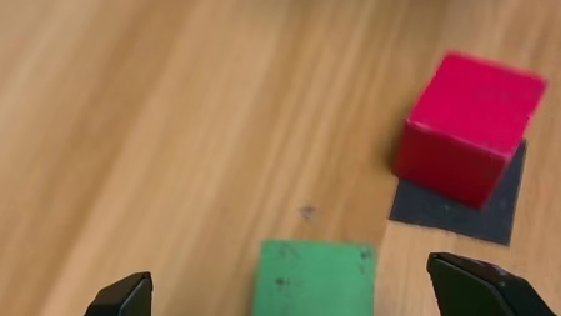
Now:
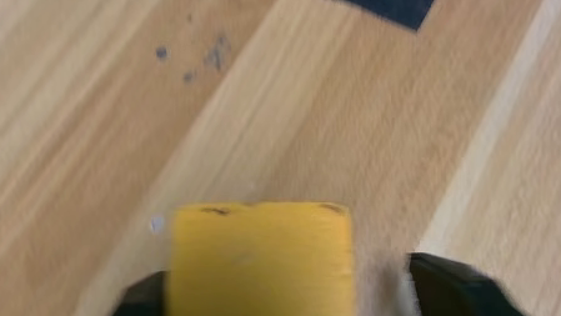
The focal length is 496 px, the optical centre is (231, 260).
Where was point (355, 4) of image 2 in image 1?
[450, 231]
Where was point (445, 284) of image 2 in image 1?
on the gripper
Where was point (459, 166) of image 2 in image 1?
out of view
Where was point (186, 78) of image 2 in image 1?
out of view
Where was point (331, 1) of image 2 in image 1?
[429, 231]
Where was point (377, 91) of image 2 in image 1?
hidden
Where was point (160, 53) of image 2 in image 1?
hidden
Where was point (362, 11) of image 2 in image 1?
[457, 236]
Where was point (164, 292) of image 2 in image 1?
on the gripper
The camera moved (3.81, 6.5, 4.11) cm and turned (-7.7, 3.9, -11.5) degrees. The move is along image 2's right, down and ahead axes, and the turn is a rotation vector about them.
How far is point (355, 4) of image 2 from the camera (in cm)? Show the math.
Same point in image 1: (450, 231)
Lens distortion: small
Corrected for the turn = (450, 231) rotated by (7.7, -3.9, 11.5) degrees = (421, 206)
Parallax in y = 206 - 4 = 202 px
Pixels from centre = 206 - 260 = -54 px
Depth = (focal length * move down - pixels from centre * move ahead) / parallax = (496 * 6.5 - (-54) * 4.11) / 202 = (3224 - (-221.94)) / 202 = 3445.94 / 202 = 17.1 cm
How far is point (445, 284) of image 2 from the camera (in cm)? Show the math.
Same point in image 1: it moves with the camera, so can't triangulate
Depth by eye ~ 10.4 cm
